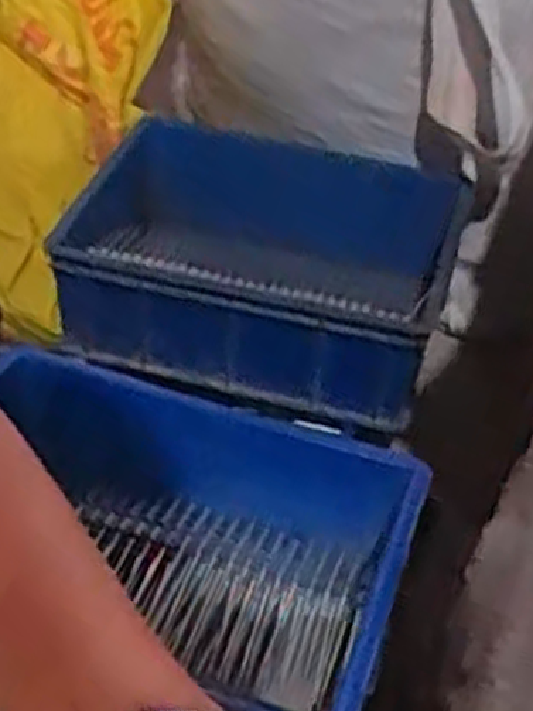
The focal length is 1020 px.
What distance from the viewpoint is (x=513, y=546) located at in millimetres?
404

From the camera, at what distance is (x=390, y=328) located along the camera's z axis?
3.194 ft

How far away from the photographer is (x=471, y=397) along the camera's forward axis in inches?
57.00

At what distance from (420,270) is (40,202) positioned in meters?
0.52

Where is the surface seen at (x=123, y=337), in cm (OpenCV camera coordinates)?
(-15.8, -1.9, 112.4)

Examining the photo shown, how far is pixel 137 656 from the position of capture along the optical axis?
0.31 meters

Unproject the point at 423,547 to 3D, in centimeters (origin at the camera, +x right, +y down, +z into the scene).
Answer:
(15.4, 19.0, 99.8)

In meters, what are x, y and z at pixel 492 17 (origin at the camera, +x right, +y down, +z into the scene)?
(0.236, -0.352, 1.114)

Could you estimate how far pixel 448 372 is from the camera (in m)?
1.45

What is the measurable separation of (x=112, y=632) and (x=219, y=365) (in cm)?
78.4

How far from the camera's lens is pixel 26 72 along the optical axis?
1416mm

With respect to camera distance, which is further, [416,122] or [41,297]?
[41,297]

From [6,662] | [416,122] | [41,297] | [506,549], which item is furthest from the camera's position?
[41,297]

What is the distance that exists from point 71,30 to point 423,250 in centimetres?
55.0

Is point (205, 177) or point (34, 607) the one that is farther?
point (205, 177)

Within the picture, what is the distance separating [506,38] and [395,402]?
15.78 inches

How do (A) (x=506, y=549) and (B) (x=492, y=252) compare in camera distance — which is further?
(B) (x=492, y=252)

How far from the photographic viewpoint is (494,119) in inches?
47.74

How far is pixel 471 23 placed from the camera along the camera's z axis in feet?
3.73

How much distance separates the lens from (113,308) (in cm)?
109.8

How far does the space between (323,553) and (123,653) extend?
46.8 cm

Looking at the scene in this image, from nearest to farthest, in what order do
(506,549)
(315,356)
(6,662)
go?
(6,662)
(506,549)
(315,356)

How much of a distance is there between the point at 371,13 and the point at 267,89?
0.851ft
